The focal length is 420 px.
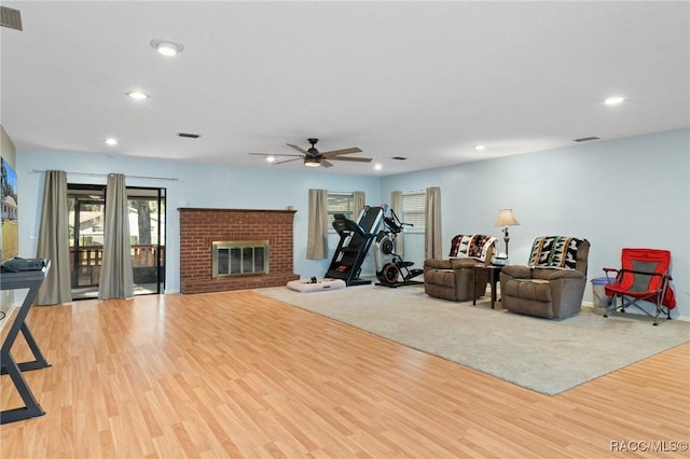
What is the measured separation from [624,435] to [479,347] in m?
1.72

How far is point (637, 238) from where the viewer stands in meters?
5.62

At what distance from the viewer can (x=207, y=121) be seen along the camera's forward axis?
466cm

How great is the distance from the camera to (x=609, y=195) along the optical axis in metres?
5.90

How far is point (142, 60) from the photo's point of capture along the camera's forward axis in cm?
292

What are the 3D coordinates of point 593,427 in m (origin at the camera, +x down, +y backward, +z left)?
(1.20, -2.51, -1.50)

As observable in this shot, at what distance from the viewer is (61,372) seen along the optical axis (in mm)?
3465

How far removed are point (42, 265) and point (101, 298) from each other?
14.4ft

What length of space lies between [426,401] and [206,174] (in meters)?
6.43

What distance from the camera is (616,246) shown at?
5855mm

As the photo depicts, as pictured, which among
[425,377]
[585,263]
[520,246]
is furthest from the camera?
[520,246]

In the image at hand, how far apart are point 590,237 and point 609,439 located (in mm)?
4449

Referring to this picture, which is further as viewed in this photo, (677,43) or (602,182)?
(602,182)

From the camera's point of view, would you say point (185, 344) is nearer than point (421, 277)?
Yes

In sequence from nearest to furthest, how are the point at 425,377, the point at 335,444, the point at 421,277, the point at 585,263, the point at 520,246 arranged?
the point at 335,444, the point at 425,377, the point at 585,263, the point at 520,246, the point at 421,277

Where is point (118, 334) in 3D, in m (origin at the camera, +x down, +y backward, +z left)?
(1.18, -4.67, 2.55)

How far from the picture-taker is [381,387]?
3.14 m

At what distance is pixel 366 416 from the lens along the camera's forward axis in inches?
105

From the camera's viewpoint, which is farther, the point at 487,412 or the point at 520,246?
the point at 520,246

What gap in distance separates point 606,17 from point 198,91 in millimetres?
3016

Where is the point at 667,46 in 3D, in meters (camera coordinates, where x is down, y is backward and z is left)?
(-1.20, -2.72, -2.12)

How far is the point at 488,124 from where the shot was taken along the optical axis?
486 centimetres

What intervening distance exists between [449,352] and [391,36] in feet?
9.28
